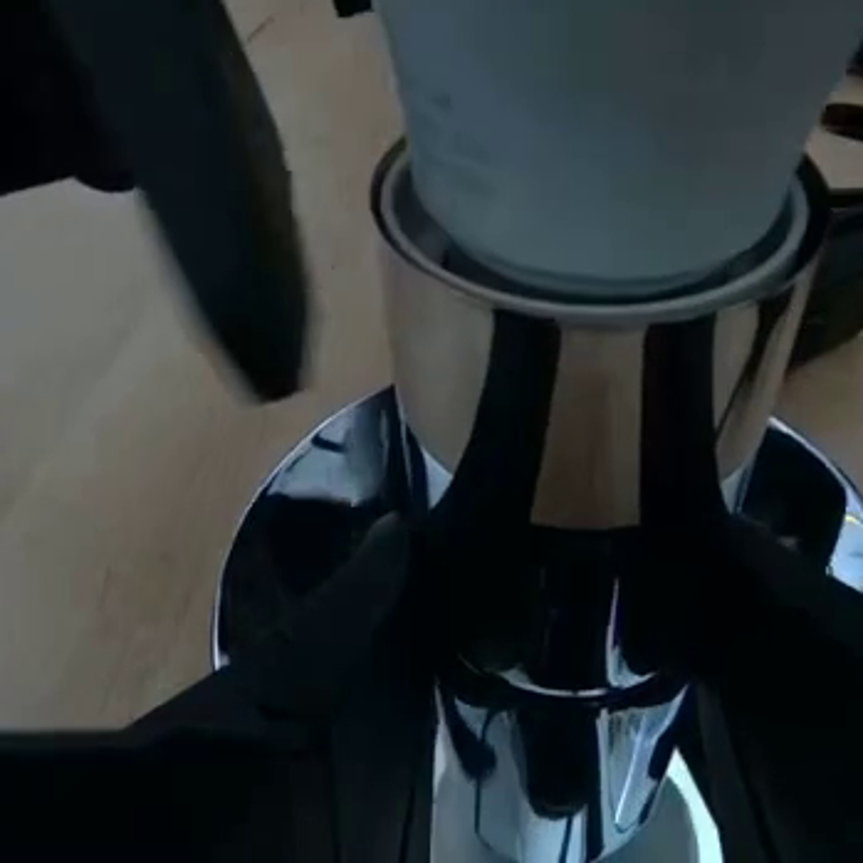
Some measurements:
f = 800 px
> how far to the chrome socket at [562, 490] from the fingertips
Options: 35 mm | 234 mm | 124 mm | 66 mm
35 mm
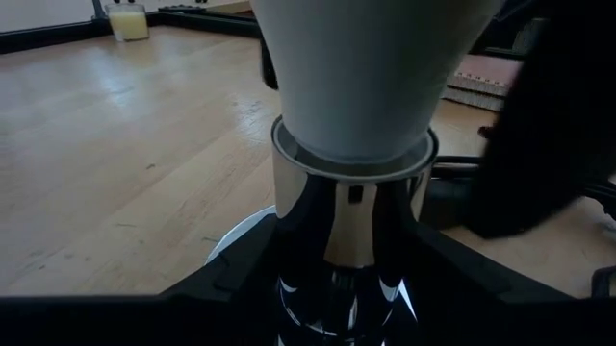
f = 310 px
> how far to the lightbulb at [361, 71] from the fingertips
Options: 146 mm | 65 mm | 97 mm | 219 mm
65 mm
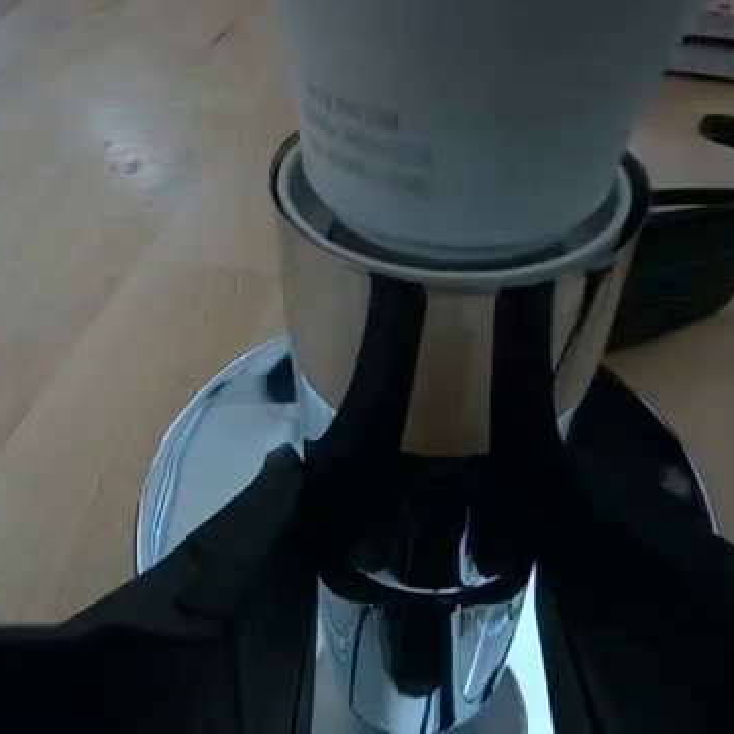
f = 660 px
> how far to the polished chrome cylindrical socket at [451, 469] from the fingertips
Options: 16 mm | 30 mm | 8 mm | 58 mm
30 mm
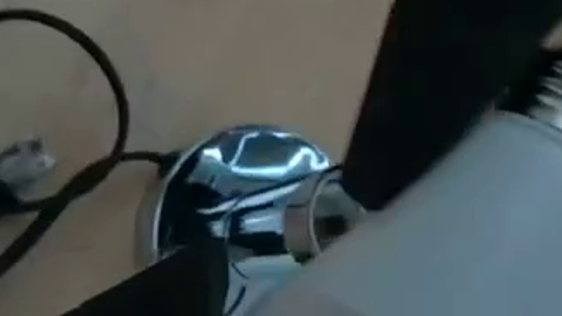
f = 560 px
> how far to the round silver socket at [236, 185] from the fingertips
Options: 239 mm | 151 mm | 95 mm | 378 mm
151 mm
